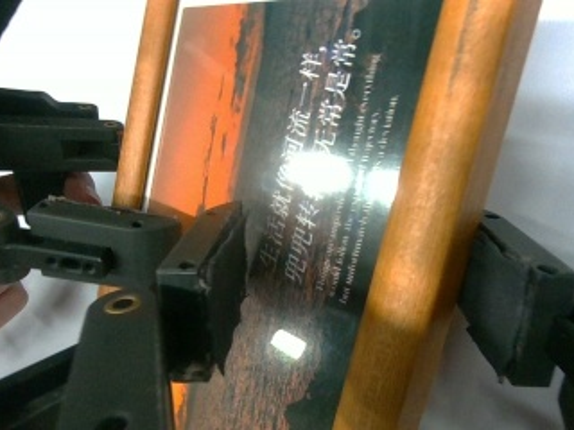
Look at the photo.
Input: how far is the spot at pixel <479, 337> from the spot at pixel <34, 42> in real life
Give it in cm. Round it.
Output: Approx. 49 centimetres.
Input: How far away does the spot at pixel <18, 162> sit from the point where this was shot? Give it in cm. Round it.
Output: Approx. 16 centimetres.
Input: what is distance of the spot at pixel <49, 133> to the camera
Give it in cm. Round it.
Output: Approx. 16 centimetres.
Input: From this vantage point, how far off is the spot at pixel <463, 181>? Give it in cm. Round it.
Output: Approx. 7 centimetres.
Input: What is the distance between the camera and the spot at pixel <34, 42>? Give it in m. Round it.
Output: Approx. 0.41 metres.
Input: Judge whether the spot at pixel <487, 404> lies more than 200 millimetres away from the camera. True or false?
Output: False.
